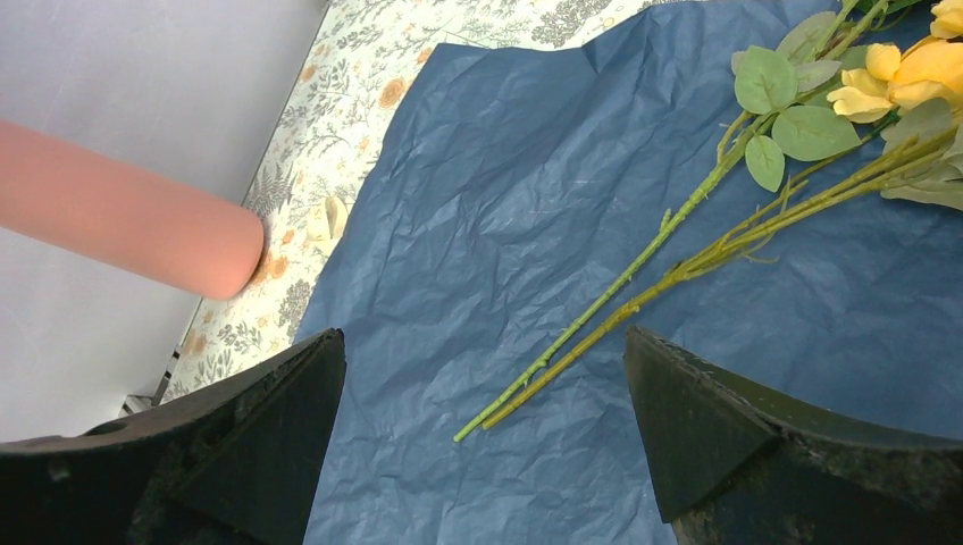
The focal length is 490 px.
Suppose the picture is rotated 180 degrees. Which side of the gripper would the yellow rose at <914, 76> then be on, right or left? left
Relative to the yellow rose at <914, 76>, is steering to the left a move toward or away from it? away from
